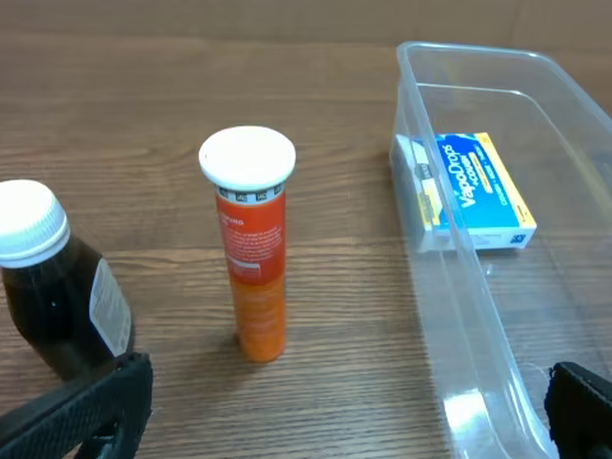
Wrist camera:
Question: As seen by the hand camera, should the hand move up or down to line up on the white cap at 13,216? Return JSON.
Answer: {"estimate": "up"}

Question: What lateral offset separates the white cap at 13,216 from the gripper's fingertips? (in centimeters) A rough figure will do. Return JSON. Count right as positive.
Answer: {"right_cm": -12}

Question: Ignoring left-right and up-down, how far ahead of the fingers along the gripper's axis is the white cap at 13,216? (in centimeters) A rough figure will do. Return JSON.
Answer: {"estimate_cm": 6}

